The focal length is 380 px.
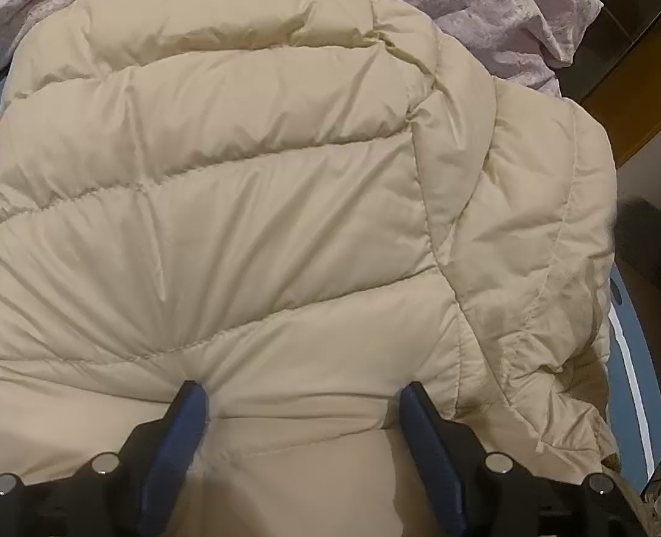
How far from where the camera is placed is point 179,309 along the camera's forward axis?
10.1cm

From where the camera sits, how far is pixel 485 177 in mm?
131

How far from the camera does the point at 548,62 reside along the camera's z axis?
40.5 cm

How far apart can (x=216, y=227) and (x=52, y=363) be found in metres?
0.069

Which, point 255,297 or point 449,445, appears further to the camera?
point 255,297

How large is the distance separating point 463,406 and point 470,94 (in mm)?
118

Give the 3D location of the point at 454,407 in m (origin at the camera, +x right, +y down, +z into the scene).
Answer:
(0.043, 0.047, 0.118)

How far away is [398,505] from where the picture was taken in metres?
0.088

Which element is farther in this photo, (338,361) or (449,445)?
(338,361)

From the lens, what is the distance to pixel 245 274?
104 millimetres

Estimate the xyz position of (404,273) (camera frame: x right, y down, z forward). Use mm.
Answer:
(24, 2, 119)

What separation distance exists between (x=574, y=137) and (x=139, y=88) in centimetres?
16.9

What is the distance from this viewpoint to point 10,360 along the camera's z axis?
86 millimetres

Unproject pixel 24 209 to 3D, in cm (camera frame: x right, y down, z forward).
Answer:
(-9.7, -2.2, 8.9)

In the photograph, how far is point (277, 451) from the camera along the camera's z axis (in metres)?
0.102

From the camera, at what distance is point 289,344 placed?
0.108 metres

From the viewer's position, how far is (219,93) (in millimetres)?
102

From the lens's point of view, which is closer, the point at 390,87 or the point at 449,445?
the point at 449,445

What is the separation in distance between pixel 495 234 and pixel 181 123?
0.108 metres

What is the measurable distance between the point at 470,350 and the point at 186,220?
0.327ft

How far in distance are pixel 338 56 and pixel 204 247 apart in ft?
0.264
